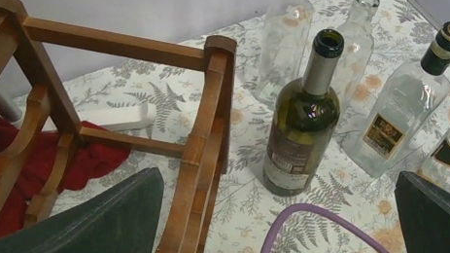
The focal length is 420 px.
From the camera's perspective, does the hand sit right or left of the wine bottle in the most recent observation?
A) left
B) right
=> A
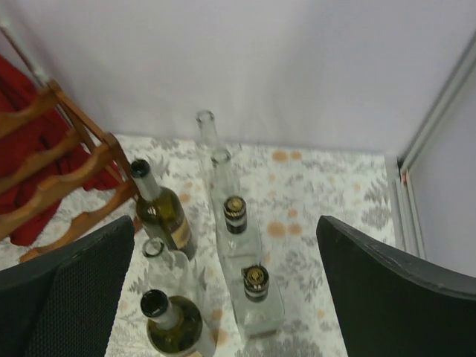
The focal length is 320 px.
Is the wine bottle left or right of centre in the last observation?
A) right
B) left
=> B
